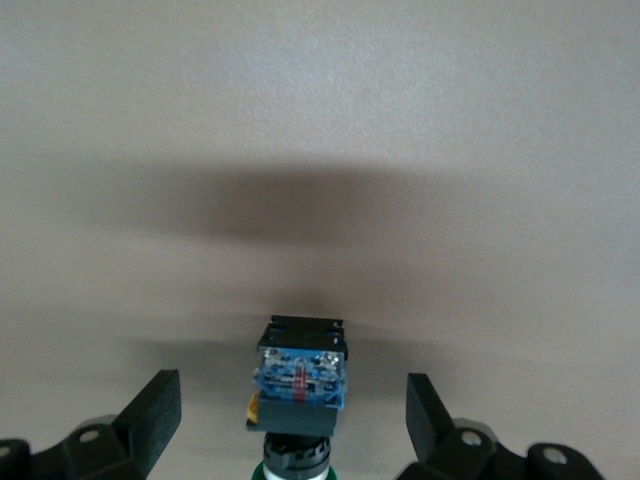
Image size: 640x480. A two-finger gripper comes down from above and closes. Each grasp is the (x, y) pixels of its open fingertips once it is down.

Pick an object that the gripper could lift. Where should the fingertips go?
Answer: [[229, 362], [369, 369]]

